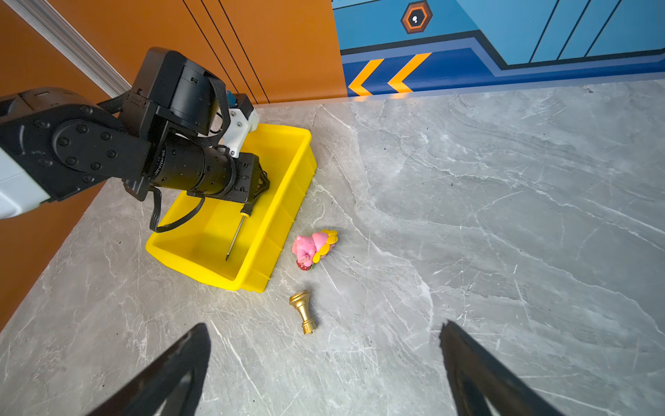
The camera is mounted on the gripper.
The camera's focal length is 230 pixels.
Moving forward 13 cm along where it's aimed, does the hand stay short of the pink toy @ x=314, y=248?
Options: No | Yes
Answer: Yes
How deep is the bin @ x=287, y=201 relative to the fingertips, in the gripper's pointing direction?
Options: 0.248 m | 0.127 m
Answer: 0.248 m
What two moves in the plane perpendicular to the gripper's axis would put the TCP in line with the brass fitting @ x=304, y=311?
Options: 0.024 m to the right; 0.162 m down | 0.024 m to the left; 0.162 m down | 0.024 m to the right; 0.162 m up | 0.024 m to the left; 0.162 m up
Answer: 0.024 m to the left; 0.162 m down
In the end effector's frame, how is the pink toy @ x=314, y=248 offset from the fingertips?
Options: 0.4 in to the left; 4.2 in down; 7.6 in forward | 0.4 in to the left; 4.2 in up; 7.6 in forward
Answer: 0.4 in to the left; 4.2 in down; 7.6 in forward
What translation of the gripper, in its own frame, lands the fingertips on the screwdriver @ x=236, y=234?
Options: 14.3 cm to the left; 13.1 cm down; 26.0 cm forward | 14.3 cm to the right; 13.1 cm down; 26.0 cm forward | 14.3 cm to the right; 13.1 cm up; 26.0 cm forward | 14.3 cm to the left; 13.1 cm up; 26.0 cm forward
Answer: 14.3 cm to the left; 13.1 cm down; 26.0 cm forward
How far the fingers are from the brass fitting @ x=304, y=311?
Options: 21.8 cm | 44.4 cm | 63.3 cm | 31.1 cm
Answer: 21.8 cm
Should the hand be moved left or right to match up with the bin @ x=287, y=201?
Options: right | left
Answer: left
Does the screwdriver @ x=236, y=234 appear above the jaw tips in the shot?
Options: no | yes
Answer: yes
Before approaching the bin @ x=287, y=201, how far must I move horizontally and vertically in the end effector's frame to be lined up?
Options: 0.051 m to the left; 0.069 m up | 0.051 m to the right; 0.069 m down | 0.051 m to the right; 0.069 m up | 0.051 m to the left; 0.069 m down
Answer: 0.051 m to the left; 0.069 m down
